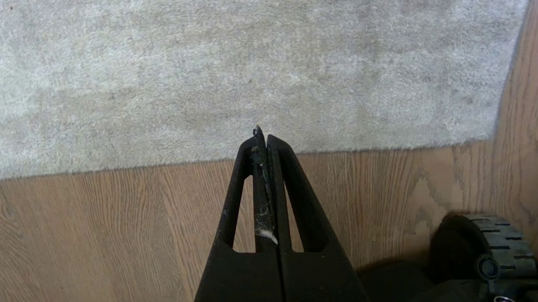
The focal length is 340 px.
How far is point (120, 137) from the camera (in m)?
0.50
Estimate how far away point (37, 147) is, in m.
0.51
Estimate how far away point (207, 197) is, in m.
0.54
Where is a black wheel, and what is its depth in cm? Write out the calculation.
Location: (472, 235)
Edge pixels: (430, 248), (528, 244)
Apparent span = √((528 − 430)² + (248 − 244)²) = 98 px
Actual span ≈ 13.4 cm
Depth = focal length × actual span ÷ apparent span = 340 × 13.4 ÷ 98 = 46.5 cm
